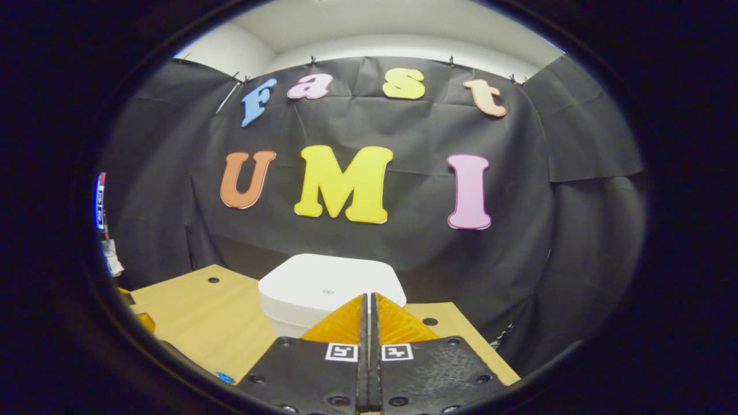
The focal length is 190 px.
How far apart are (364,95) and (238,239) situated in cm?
90.5

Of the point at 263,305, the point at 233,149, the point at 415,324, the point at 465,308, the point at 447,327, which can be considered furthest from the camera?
the point at 233,149

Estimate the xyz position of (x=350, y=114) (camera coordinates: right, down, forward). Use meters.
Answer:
(-0.087, -0.461, 0.651)

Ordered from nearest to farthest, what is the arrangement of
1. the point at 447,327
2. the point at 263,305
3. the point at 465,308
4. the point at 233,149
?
the point at 263,305, the point at 447,327, the point at 465,308, the point at 233,149

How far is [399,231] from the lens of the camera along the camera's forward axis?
2.019ft

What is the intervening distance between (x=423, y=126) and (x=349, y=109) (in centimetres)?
31.4

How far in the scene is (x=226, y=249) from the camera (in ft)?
2.176

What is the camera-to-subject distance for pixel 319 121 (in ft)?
2.135

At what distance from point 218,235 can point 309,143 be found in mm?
663

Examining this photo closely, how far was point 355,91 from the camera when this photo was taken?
2.148 feet

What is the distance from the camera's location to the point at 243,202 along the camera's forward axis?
66.1 centimetres

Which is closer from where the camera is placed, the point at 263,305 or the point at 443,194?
the point at 263,305

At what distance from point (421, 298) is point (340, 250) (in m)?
0.378

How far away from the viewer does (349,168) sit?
636mm

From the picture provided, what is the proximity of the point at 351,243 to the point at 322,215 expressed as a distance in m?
0.156

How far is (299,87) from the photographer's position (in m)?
0.667

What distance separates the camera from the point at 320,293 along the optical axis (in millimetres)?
216

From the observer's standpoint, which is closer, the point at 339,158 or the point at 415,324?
the point at 415,324

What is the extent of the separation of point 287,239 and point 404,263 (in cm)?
44.1

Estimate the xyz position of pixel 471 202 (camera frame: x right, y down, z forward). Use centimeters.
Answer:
(33.6, -4.6, 55.9)

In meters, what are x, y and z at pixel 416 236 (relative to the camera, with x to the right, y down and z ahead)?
(0.151, 0.086, 0.605)

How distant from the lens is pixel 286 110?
2.166 ft
